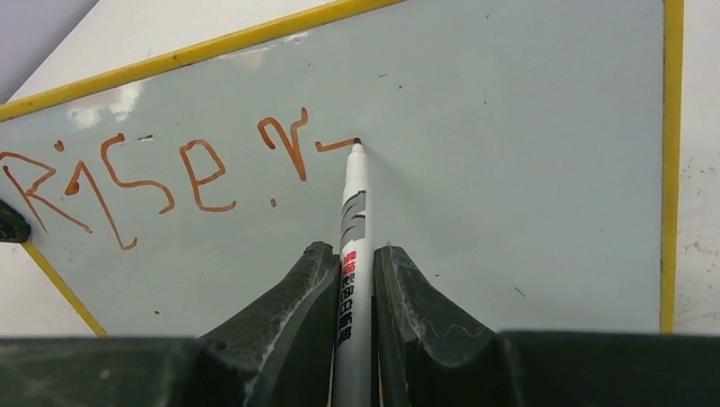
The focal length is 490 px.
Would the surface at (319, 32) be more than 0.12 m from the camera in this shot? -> yes
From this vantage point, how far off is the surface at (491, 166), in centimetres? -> ~19.5 cm
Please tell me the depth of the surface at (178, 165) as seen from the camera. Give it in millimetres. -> ~213 mm
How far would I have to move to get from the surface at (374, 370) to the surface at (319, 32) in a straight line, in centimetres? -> ~12.1 cm
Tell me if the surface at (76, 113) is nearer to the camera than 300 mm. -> yes
